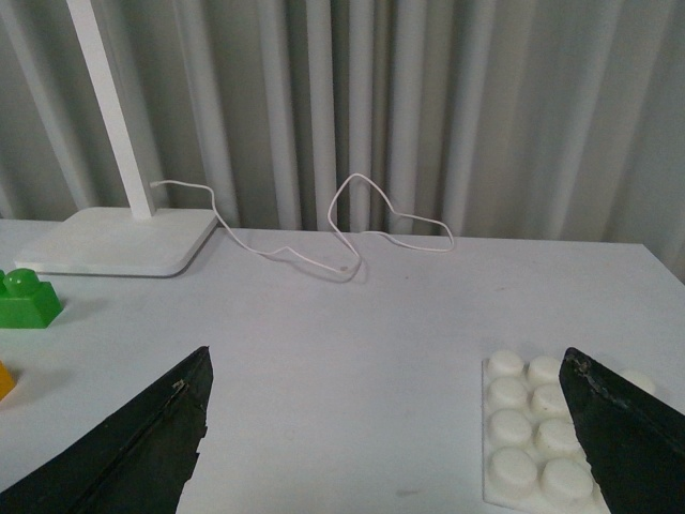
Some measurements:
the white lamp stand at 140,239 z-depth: 54 centimetres
